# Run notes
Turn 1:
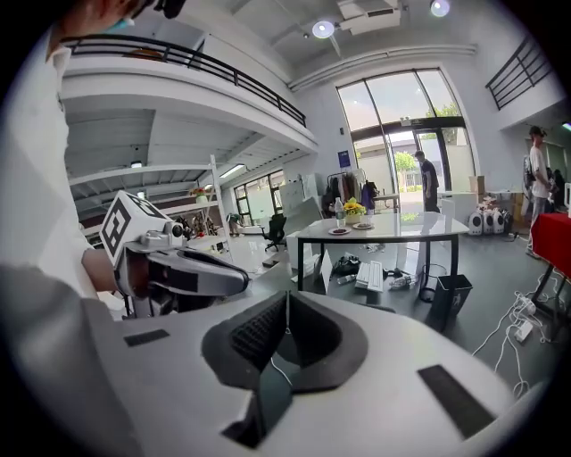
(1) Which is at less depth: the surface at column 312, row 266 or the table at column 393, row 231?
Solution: table at column 393, row 231
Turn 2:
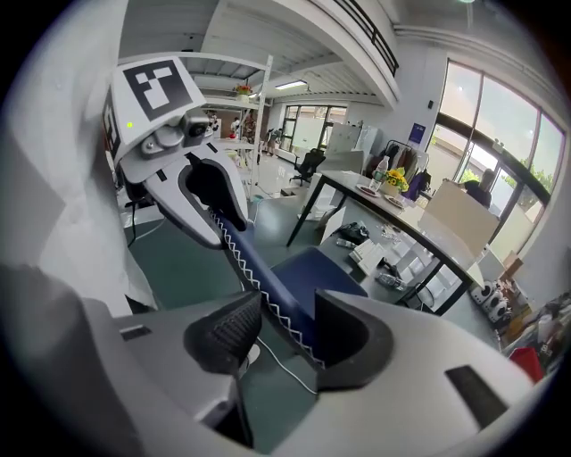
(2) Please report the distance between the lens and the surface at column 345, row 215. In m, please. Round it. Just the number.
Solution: 2.1
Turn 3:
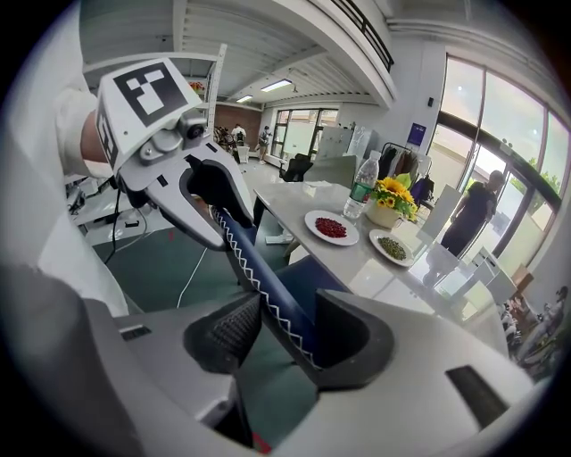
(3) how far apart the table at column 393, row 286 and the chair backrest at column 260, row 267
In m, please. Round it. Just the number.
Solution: 0.3
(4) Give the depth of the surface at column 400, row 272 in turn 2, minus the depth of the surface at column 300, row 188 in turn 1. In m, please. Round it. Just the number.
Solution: -2.8
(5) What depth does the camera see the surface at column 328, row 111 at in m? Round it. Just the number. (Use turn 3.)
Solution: 3.4
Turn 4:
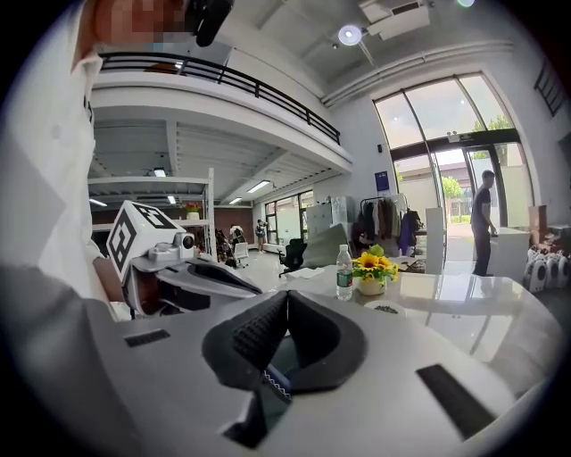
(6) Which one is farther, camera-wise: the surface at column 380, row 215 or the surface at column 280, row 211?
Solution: surface at column 280, row 211
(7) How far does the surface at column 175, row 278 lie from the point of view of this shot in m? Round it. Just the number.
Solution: 0.1
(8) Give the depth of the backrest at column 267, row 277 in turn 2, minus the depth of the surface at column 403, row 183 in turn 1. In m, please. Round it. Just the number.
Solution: -2.9
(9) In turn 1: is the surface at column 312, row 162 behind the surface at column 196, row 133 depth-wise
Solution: Yes
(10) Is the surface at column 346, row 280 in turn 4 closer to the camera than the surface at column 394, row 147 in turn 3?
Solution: Yes
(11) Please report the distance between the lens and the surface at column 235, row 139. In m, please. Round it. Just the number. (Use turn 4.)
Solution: 2.1
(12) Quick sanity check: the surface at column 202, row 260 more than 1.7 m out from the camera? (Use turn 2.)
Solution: No
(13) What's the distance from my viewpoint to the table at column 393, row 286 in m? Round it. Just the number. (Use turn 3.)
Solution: 0.2
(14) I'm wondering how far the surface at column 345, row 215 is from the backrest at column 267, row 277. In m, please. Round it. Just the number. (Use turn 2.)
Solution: 2.3
